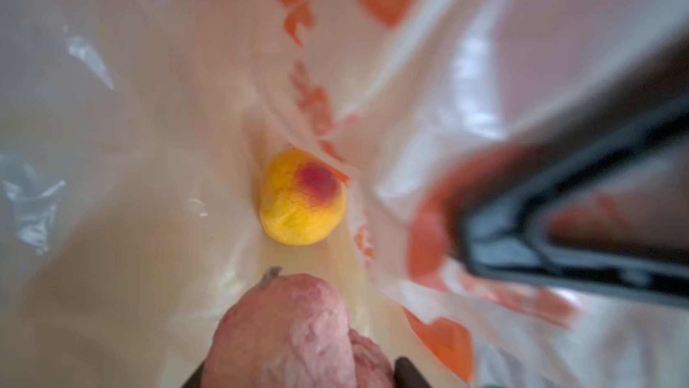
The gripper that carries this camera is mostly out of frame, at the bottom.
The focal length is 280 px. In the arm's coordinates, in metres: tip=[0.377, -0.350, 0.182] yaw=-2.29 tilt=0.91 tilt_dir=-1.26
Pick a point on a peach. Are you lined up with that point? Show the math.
Peach: at (303, 373)
Going straight down, the gripper lands at: (306, 371)
Offset right in the image: about -0.016 m
Offset up in the image: about 0.006 m
Image right, in the arm's axes = (cos(yaw), sin(yaw)) = (cos(-2.29), sin(-2.29)) = (-0.659, -0.752)
Image up, in the arm's axes = (-sin(yaw), cos(yaw)) = (0.752, -0.659)
Move = offset right * image right + offset up * image up = -0.016 * (-0.659, -0.752) + 0.006 * (0.752, -0.659) = (0.015, 0.008) m
New position = tip + move = (0.377, -0.350) + (0.015, 0.008) = (0.392, -0.342) m
Length of the move = sqrt(0.015^2 + 0.008^2) = 0.017 m
Lined up (within 0.02 m)? 0.017 < 0.02, so yes
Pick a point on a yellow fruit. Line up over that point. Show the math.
Yellow fruit: at (301, 200)
Going straight down, the gripper lands at: (306, 371)
Offset right in the image: about 0.045 m
Offset up in the image: about 0.086 m
Image right, in the arm's axes = (cos(yaw), sin(yaw)) = (cos(-2.29), sin(-2.29)) = (-0.659, -0.752)
Image up, in the arm's axes = (-sin(yaw), cos(yaw)) = (0.752, -0.659)
Move = offset right * image right + offset up * image up = 0.045 * (-0.659, -0.752) + 0.086 * (0.752, -0.659) = (0.035, -0.091) m
New position = tip + move = (0.377, -0.350) + (0.035, -0.091) = (0.412, -0.441) m
Length of the move = sqrt(0.035^2 + (-0.091)^2) = 0.097 m
Lined up before moving (within 0.02 m)? 0.097 >= 0.02, so no
